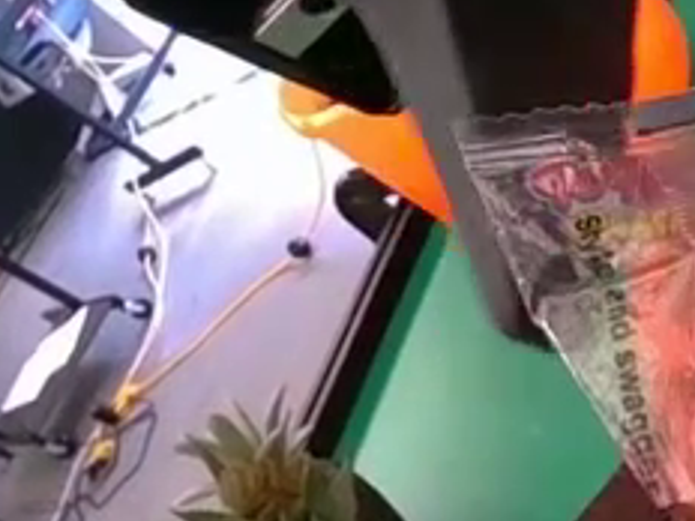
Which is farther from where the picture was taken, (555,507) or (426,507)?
(426,507)

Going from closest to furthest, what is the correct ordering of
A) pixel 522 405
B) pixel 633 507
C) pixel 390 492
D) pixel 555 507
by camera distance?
1. pixel 633 507
2. pixel 555 507
3. pixel 522 405
4. pixel 390 492

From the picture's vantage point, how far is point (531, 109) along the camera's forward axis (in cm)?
10.4

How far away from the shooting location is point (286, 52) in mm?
180

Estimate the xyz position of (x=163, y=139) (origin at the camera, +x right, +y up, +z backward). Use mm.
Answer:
(-761, 521, -4624)

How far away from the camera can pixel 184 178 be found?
419.1 centimetres

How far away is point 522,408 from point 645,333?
344 mm

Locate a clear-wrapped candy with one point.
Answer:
[651,333]

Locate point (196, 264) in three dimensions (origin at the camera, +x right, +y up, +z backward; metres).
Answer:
(-0.484, -0.022, -3.530)

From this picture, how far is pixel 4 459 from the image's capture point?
377.4 cm

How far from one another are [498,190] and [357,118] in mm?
310

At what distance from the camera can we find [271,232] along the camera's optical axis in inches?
127.16

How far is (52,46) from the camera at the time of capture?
14.757 ft

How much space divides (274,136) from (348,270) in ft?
3.944

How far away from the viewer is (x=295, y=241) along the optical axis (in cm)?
303.7

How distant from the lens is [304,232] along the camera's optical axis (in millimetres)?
3032

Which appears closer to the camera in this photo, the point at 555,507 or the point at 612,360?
the point at 612,360

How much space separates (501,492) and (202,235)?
3.312 metres
